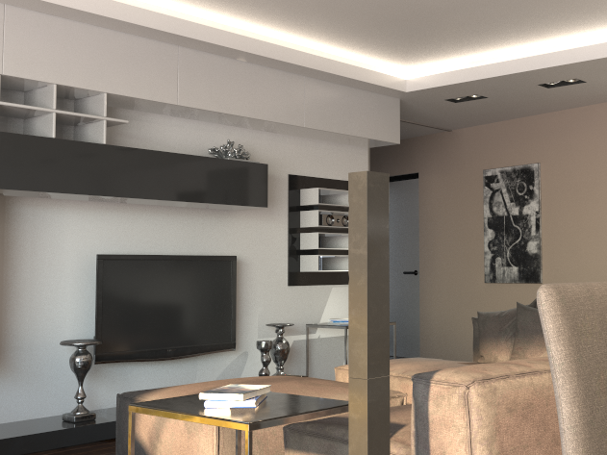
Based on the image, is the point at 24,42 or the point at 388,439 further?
the point at 24,42

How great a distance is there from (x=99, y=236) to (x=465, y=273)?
4.22 m

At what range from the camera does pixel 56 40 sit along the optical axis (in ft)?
17.3

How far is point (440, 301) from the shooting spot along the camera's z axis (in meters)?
9.09

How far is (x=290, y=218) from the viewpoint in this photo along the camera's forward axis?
274 inches

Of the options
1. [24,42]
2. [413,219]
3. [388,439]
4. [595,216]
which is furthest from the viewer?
[413,219]

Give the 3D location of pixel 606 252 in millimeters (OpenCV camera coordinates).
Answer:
(2698, 229, 7279)

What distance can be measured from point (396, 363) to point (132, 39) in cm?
264

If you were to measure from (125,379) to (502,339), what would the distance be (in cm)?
257

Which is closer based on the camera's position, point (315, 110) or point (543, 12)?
point (543, 12)

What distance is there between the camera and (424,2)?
5297 mm

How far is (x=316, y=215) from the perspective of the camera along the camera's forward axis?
22.7 ft

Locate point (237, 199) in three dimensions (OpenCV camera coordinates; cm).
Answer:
(-46, -20, 613)

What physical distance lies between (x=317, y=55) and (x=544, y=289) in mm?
5463

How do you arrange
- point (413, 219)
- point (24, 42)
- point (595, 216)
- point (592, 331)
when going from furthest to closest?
point (413, 219)
point (595, 216)
point (24, 42)
point (592, 331)

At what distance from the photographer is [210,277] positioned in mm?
6253

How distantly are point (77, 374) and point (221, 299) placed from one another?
1.25 meters

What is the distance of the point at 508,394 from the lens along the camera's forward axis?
2.58m

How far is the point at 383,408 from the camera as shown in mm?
2393

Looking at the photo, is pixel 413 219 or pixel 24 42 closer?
pixel 24 42

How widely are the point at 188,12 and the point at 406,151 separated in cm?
437

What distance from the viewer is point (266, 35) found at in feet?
20.3

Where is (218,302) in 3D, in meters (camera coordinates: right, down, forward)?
(-0.60, 0.54, 6.30)
